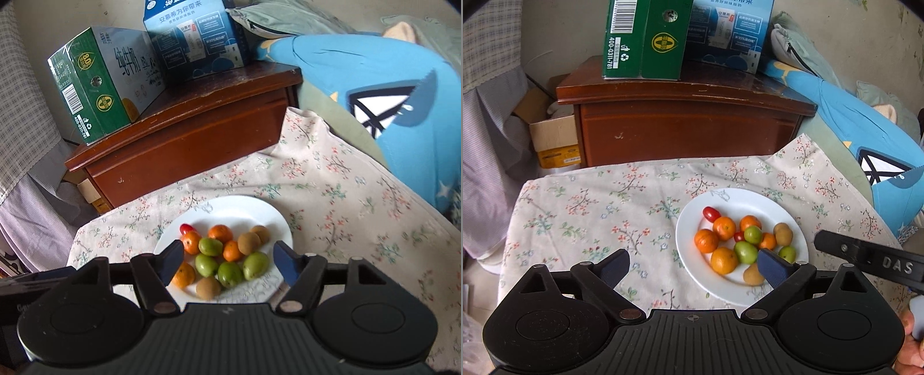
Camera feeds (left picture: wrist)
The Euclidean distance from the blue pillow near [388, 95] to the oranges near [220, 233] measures 266 millimetres.
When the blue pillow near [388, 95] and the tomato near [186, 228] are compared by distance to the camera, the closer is the blue pillow.
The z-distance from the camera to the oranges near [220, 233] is 287 millimetres.
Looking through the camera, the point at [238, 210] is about 336 millimetres away.
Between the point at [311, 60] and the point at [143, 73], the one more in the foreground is the point at [311, 60].
